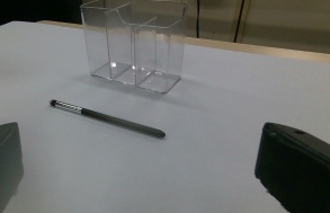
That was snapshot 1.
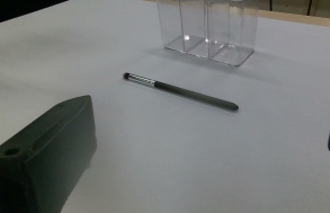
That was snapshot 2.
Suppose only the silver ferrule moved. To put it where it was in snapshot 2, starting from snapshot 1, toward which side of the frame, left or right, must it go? right
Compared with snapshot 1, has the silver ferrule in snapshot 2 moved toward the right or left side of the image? right
